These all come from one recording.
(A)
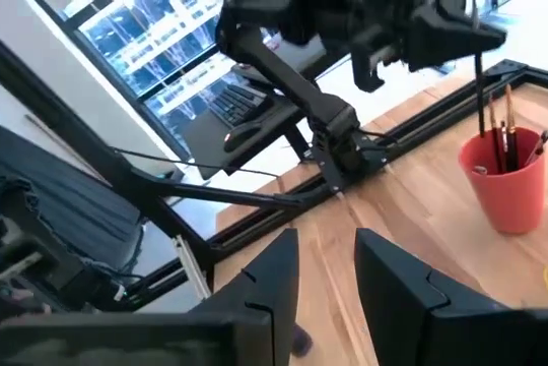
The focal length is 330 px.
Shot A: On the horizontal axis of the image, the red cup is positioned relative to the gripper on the right.
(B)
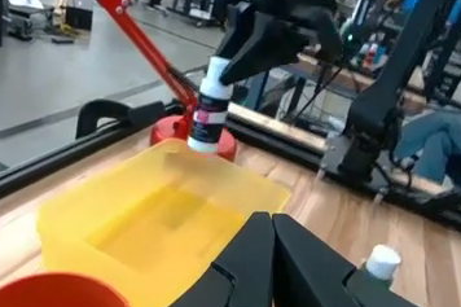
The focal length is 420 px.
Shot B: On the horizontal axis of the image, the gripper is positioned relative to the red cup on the right.
